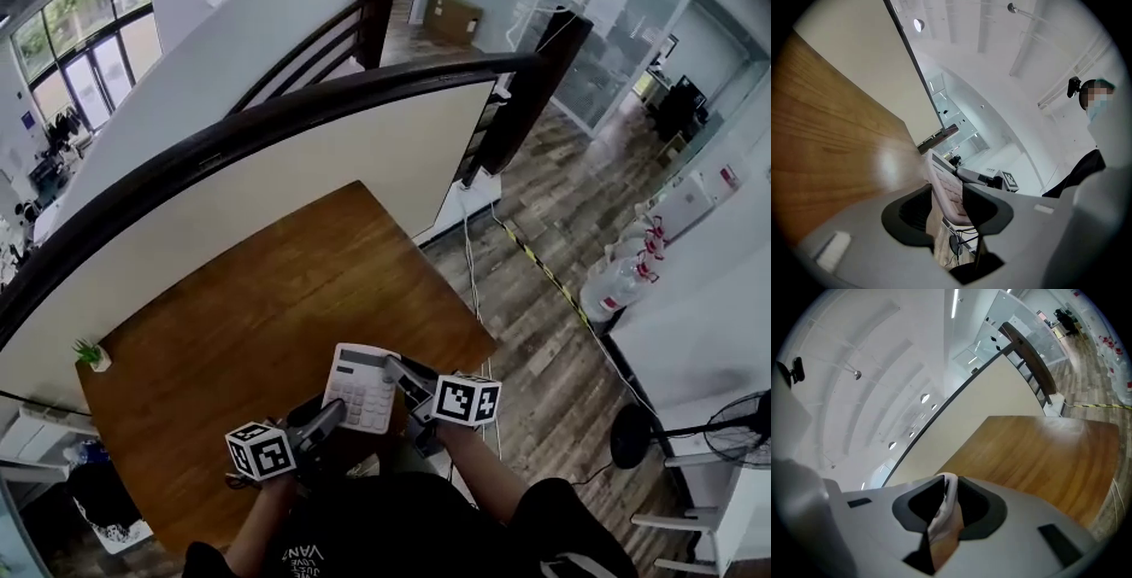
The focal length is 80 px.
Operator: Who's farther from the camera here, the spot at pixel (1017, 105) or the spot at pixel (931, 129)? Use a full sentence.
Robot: Of the spot at pixel (1017, 105) and the spot at pixel (931, 129), the more distant from the viewpoint is the spot at pixel (1017, 105).
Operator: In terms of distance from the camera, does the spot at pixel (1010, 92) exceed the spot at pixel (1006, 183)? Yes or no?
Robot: Yes.
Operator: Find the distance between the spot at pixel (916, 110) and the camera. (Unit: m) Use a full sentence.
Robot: Relative to the camera, the spot at pixel (916, 110) sits at a depth of 0.57 m.
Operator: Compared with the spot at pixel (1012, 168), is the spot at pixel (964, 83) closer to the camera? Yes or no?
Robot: No.
